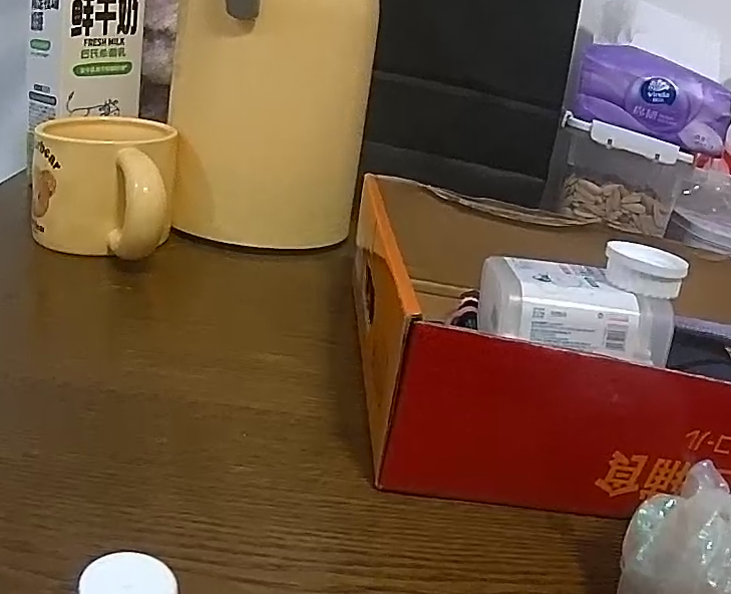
Looking at this photo, what's the depth of the point at (126, 244)? A rough figure will do. ~16 in
Looking at this photo, what's the depth of the point at (331, 437)? A rough figure will do. ~12 in
Looking at this photo, what's the depth of the point at (205, 164)? A rough figure will do. ~19 in
Looking at this photo, what's the depth of the point at (258, 585)? A rough figure will do. ~9 in
